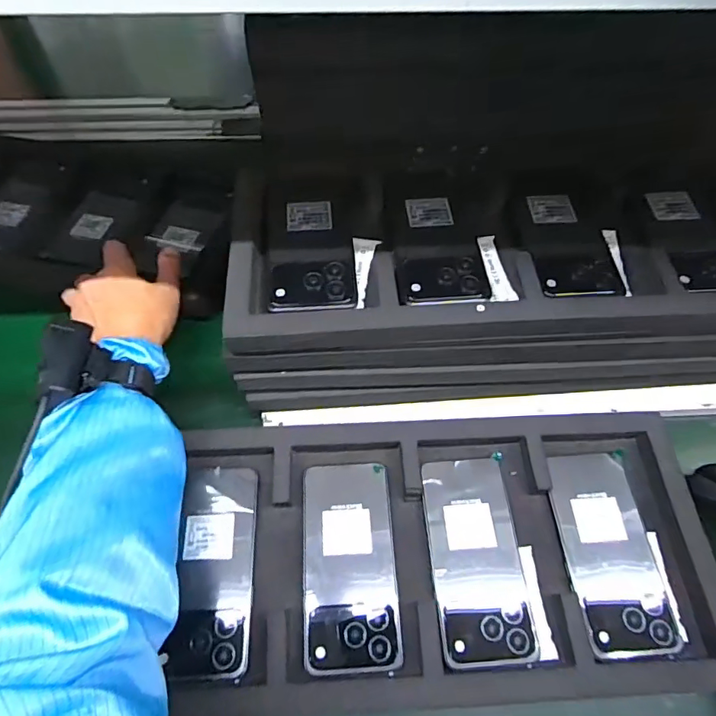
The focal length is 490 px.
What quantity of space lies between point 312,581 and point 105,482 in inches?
7.02

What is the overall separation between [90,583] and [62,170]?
546 mm

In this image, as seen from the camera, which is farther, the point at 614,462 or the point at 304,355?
the point at 614,462

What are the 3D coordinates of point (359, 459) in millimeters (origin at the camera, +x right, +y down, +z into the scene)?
(1, 93, 446)

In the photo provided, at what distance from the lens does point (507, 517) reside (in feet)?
1.382

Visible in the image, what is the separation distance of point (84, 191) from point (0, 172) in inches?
4.86

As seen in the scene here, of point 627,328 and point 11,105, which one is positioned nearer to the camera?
point 627,328

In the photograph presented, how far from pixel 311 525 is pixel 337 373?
0.131 meters

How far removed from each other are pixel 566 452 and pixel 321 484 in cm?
23.0

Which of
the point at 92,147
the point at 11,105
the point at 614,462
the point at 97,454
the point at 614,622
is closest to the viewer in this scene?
the point at 97,454

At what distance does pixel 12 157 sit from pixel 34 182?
0.071 meters

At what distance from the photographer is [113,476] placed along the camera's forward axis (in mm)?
334

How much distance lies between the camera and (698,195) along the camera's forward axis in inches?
17.41

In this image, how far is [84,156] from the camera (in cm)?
63.7

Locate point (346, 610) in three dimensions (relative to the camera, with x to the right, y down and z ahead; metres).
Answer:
(-0.009, 0.198, 0.384)

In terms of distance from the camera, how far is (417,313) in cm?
39.4

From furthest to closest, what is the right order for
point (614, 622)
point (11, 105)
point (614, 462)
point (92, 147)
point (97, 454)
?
point (11, 105)
point (92, 147)
point (614, 462)
point (614, 622)
point (97, 454)

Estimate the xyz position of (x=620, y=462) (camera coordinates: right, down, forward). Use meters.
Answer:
(0.238, 0.094, 0.443)

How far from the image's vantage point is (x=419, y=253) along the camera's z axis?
1.381 feet

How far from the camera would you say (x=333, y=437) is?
1.470ft

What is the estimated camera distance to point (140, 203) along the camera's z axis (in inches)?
23.64

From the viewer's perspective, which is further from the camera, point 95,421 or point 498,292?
point 498,292

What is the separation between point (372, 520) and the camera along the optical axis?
0.420 meters
